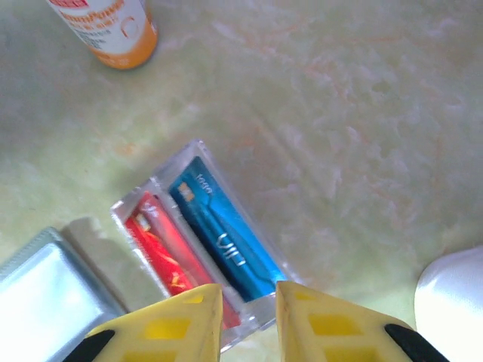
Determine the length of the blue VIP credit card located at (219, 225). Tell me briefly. That's around 8.0 centimetres.
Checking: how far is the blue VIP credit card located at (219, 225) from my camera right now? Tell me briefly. 16.2 centimetres from the camera.
